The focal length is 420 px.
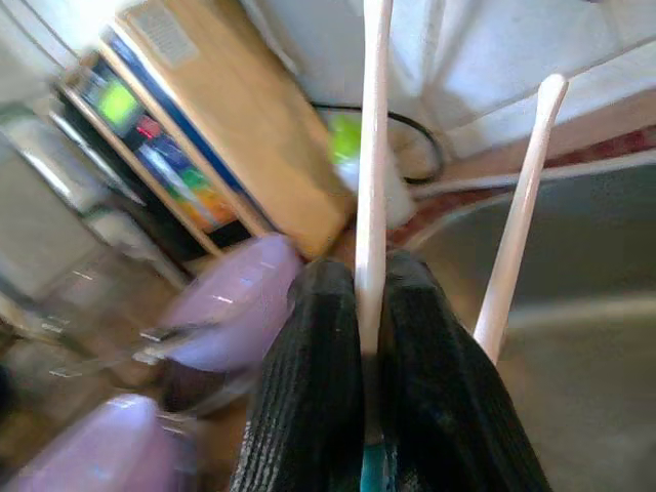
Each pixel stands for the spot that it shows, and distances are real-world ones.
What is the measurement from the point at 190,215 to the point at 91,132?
0.437 feet

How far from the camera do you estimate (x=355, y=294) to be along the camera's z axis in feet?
0.256

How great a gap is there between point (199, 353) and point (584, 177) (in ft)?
1.017

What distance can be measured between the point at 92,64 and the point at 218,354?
0.276m

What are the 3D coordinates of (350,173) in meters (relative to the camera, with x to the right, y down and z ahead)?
(0.020, -0.062, 0.376)

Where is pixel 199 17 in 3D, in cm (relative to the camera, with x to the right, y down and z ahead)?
(-11.4, -19.8, 36.2)

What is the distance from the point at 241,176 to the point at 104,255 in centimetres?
19.0

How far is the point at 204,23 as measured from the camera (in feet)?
1.200

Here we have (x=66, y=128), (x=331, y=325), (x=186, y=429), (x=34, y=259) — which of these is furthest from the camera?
(x=66, y=128)

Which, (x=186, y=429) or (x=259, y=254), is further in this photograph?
(x=259, y=254)

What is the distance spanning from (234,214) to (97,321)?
0.587 feet

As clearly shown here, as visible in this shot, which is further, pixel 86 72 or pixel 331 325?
pixel 86 72

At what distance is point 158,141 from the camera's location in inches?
15.14

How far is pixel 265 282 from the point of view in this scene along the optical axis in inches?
12.22

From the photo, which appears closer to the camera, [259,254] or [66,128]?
[259,254]

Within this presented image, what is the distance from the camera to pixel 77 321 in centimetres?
41.0

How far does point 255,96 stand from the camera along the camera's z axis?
39.0cm

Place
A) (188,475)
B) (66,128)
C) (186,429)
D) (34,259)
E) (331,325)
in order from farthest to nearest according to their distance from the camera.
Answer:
1. (66,128)
2. (34,259)
3. (186,429)
4. (188,475)
5. (331,325)

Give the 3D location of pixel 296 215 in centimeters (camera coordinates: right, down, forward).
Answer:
(-3.0, -2.5, 39.4)

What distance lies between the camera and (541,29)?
1.100 feet

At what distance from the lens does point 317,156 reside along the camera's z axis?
437 millimetres

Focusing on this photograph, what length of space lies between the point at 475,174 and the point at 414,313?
0.360m

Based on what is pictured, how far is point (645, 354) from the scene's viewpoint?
326 mm
